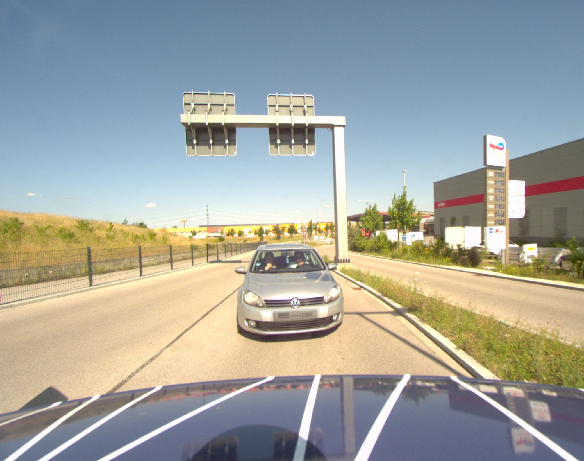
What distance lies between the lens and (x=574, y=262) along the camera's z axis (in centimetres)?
881

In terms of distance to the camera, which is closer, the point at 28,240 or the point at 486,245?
the point at 486,245

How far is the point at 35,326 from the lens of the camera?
19.1 ft

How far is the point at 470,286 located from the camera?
8.16 meters

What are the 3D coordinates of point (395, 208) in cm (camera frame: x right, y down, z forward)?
(837, -176, 2057)

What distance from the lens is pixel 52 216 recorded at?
31.2 metres

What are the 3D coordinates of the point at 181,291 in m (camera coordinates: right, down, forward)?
(-3.71, 2.10, 9.43)

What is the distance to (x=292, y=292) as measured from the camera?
4.12 meters

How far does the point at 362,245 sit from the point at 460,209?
17157 millimetres

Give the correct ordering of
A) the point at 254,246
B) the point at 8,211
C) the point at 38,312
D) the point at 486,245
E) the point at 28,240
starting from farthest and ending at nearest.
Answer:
the point at 254,246 > the point at 8,211 > the point at 28,240 > the point at 486,245 > the point at 38,312

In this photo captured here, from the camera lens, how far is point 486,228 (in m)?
11.4

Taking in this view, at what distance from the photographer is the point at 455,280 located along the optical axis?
31.1 ft

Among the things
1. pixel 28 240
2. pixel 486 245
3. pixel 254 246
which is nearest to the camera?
pixel 486 245

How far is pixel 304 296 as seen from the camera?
13.1 ft

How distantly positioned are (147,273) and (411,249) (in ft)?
58.6

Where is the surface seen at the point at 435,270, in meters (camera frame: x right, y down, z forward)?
(7.18, 1.97, 12.43)

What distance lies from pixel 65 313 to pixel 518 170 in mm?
34935

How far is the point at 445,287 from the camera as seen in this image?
8.27 meters

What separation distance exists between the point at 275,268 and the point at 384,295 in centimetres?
288

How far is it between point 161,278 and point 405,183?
2101 centimetres

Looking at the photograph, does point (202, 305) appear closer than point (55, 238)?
Yes

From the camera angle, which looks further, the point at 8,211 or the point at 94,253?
the point at 8,211

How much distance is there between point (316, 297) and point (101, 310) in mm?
6016
